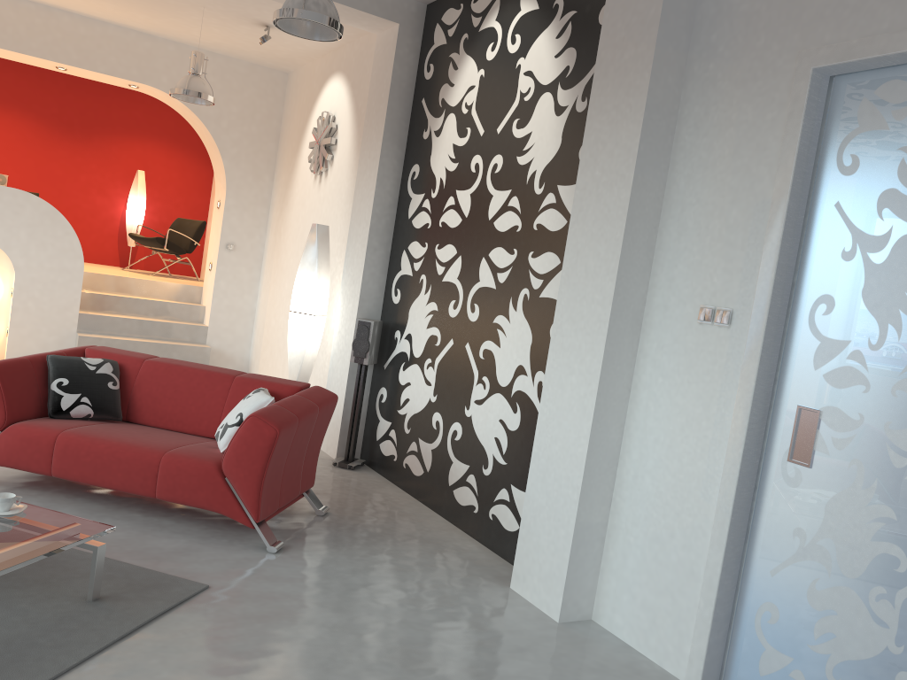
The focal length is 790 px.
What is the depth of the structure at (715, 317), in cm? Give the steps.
Endpoints: (698, 313), (731, 318)
Actual span ~ 13.8 cm
Apparent span = sqrt((731 - 698)**2 + (318 - 313)**2) = 33 px
Depth = focal length * actual span / apparent span = 790 * 13.8 / 33 = 330.4 cm
